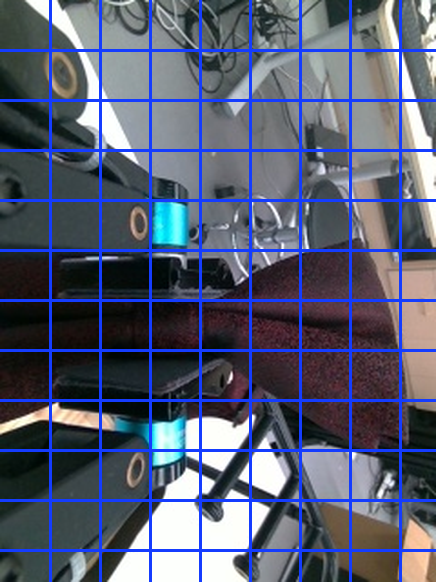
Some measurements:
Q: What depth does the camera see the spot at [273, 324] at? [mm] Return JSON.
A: {"value_mm": 92}
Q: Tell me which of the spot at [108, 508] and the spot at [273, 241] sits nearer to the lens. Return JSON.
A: {"value": "spot at [108, 508]"}
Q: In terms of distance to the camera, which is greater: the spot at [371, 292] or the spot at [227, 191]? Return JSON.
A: {"value": "spot at [227, 191]"}
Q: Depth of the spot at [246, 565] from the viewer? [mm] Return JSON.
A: {"value_mm": 168}
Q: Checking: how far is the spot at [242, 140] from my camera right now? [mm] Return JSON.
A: {"value_mm": 1574}
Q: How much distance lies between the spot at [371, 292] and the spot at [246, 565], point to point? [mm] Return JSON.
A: {"value_mm": 140}
